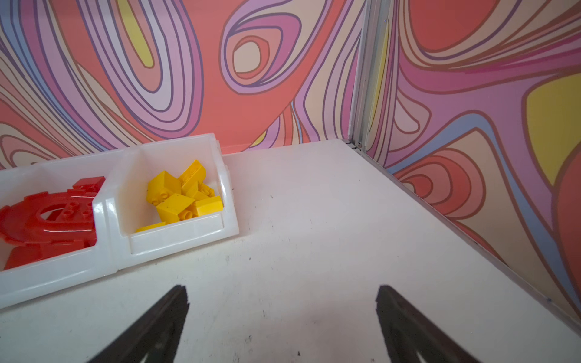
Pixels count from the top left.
Relative to the end effector, the yellow studded plastic brick at (164,184) falls on the left.
For the fingertips to be even with the yellow studded plastic brick at (164,184), the arm must advance 7.6 in.
